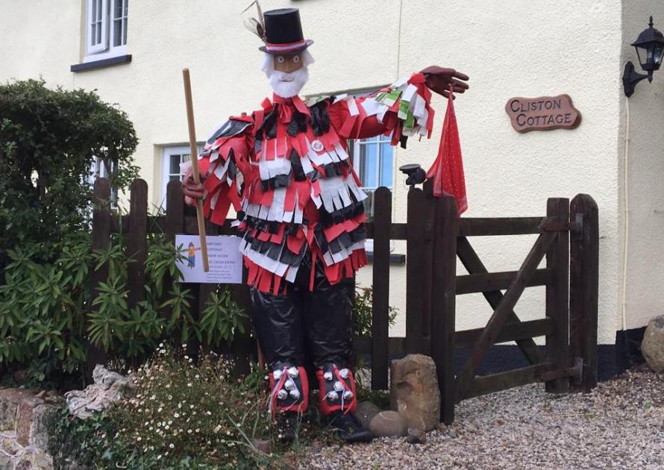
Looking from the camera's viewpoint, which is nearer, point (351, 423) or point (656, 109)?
point (351, 423)

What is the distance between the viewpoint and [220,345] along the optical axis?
446 centimetres

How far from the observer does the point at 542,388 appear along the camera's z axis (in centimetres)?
564

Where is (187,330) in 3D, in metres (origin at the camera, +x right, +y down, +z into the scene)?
(-0.78, 0.52, 4.35)

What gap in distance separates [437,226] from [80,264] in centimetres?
198

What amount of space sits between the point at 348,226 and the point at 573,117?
2.37 m

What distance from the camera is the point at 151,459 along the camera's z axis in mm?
3713

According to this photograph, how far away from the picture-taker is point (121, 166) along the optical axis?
17.2ft

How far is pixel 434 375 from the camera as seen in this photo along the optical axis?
4344mm

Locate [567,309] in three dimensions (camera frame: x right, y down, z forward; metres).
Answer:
(1.58, 0.50, 5.41)

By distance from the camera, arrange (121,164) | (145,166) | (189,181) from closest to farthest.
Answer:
(189,181) < (121,164) < (145,166)

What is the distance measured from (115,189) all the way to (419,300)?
2134mm

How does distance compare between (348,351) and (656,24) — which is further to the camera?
(656,24)

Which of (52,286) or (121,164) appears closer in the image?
(52,286)

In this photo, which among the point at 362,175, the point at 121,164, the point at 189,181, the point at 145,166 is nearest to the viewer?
the point at 189,181

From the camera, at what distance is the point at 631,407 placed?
16.8 ft

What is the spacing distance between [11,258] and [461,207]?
2.58 metres

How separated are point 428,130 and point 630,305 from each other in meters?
2.37

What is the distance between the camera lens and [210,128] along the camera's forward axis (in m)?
8.24

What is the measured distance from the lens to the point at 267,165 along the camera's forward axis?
4.03 metres

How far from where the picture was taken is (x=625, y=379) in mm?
5609

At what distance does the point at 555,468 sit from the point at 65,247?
2790mm

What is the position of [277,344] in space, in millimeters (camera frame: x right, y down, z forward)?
(-272, 550, 4059)
